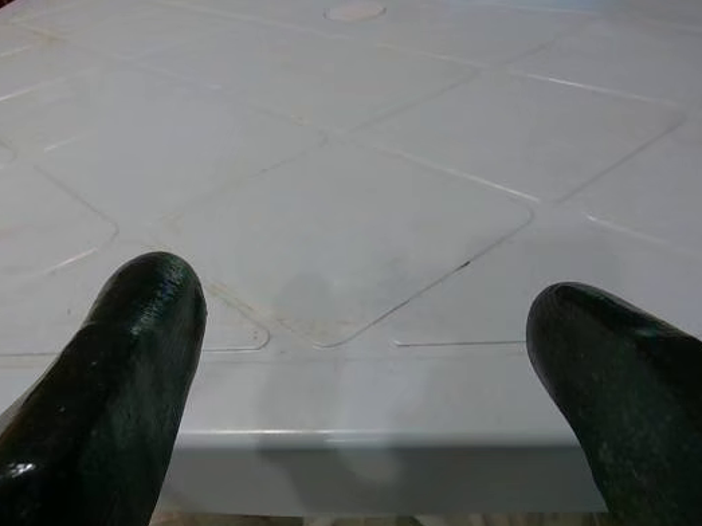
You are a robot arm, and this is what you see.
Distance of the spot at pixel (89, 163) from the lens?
Approximately 10.4 inches.
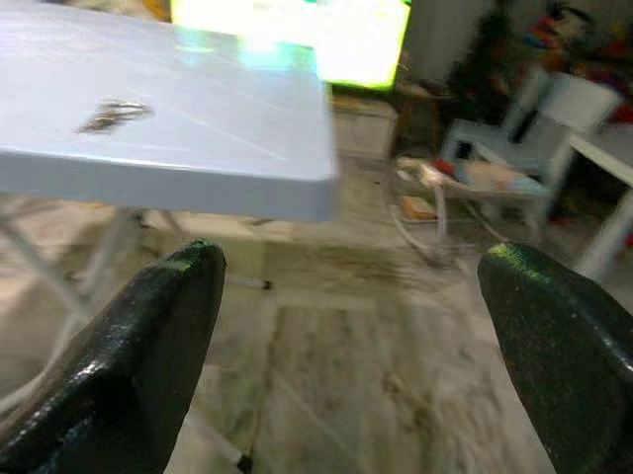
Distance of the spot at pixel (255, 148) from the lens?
Approximately 13.9 inches.
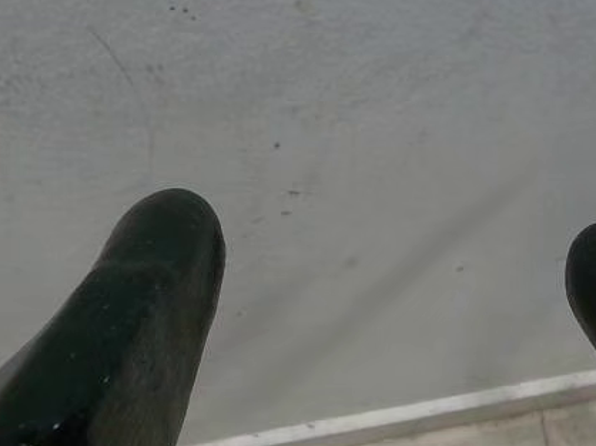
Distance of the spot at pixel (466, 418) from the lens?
Approximately 28.0 inches.
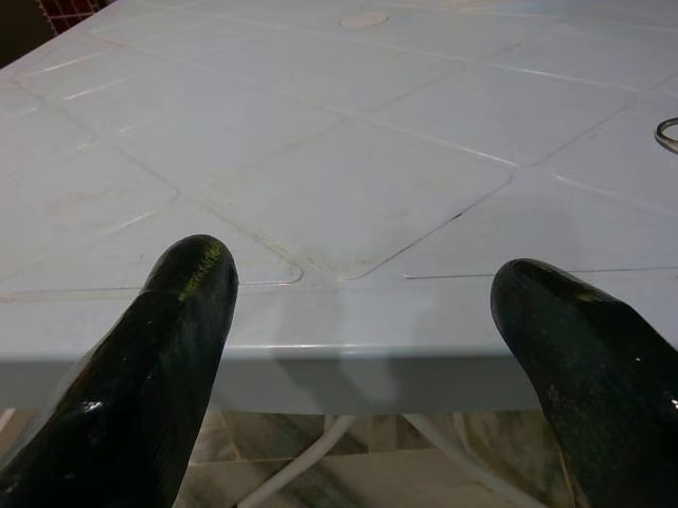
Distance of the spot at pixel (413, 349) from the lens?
Approximately 5.3 inches.
